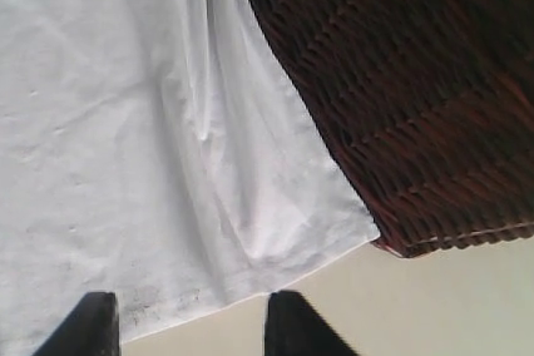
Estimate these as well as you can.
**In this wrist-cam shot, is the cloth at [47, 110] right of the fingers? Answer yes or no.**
No.

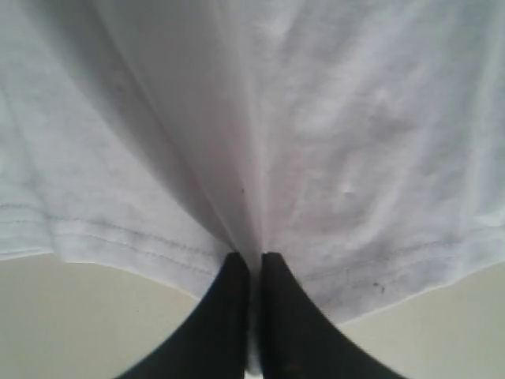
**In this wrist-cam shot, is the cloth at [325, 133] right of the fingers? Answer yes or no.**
Yes.

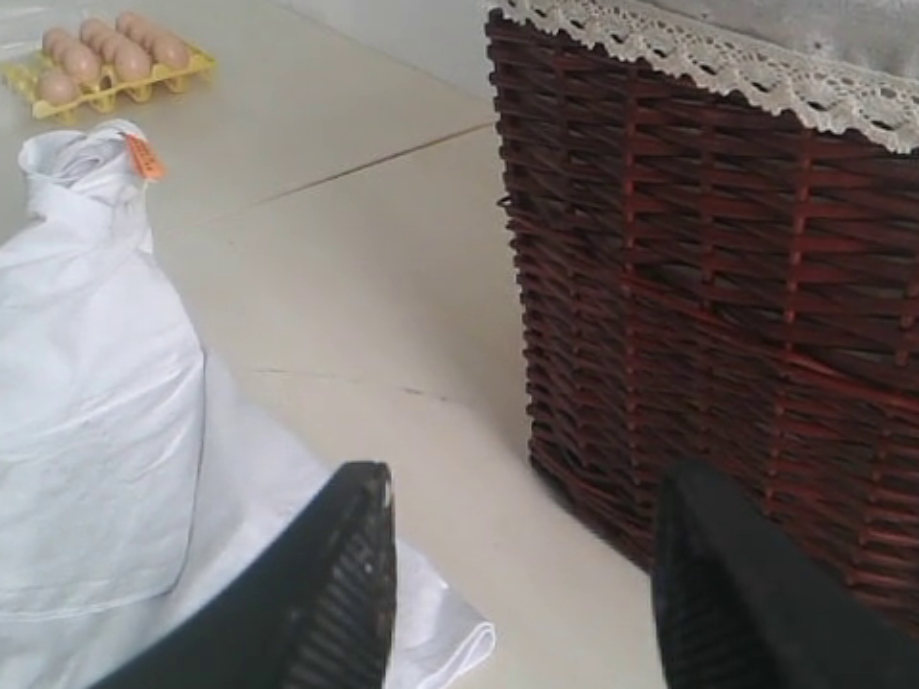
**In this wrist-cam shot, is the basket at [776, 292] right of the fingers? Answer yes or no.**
Yes.

